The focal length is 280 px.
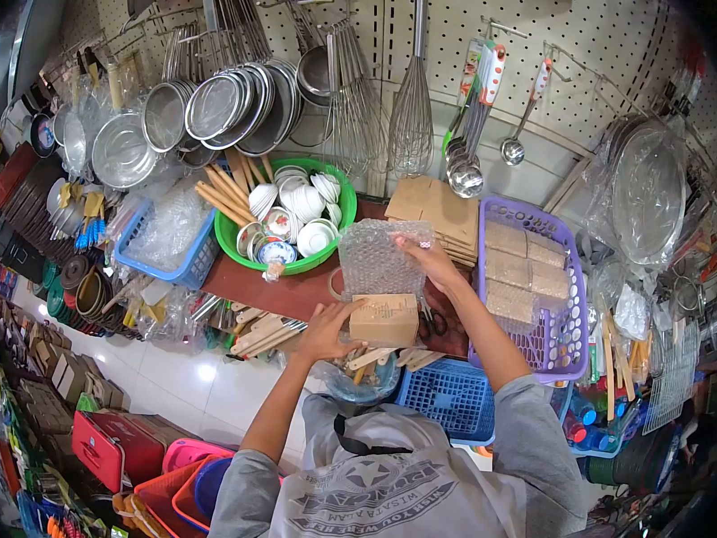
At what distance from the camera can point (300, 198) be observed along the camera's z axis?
1.986 feet

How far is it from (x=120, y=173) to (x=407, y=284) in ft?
2.417

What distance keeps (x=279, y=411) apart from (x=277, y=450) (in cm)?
6.9

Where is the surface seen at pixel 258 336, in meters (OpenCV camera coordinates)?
(-0.376, 0.256, 0.977)

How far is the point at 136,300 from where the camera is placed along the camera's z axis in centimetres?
90.8

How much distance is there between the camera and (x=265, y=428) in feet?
1.184

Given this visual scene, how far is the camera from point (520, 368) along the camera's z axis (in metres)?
0.376

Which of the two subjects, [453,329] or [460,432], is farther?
[460,432]

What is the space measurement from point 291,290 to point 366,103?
0.484m

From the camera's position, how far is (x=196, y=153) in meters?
0.536

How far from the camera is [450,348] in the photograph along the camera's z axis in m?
0.610

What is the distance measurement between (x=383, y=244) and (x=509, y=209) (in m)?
0.458

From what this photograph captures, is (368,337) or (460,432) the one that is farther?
(460,432)

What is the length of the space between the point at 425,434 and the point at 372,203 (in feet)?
2.153

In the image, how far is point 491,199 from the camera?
26.57 inches

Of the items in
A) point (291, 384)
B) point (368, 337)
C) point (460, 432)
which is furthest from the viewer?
point (460, 432)

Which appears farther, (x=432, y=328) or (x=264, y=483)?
(x=432, y=328)

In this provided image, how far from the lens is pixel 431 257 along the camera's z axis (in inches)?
18.28

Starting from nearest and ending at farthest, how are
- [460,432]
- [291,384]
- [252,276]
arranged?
[291,384]
[252,276]
[460,432]

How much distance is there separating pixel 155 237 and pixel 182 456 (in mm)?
1011

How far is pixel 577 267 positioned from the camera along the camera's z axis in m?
0.563

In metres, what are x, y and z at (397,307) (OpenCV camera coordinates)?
(0.078, 0.077, 0.544)

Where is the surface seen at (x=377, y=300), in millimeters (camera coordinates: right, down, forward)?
(39, 63, 557)
